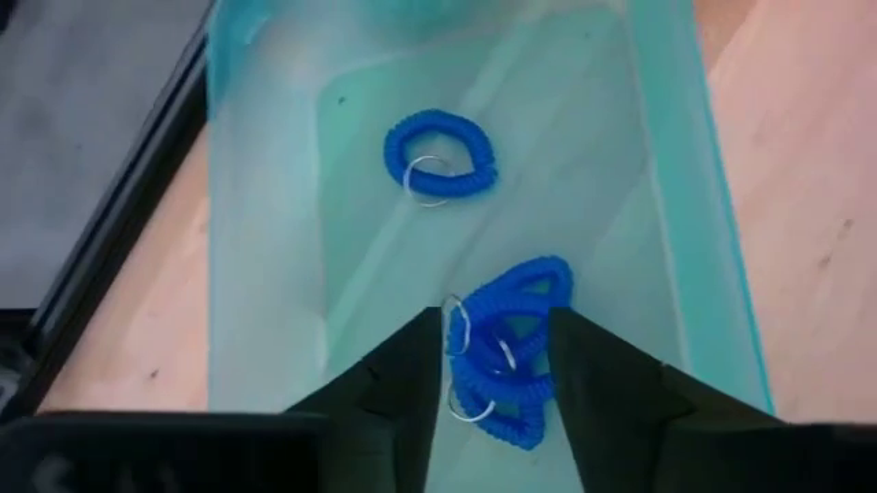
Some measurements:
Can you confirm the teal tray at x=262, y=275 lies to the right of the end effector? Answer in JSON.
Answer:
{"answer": false}
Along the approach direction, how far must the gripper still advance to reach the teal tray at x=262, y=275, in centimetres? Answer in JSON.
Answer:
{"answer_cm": 9.6}
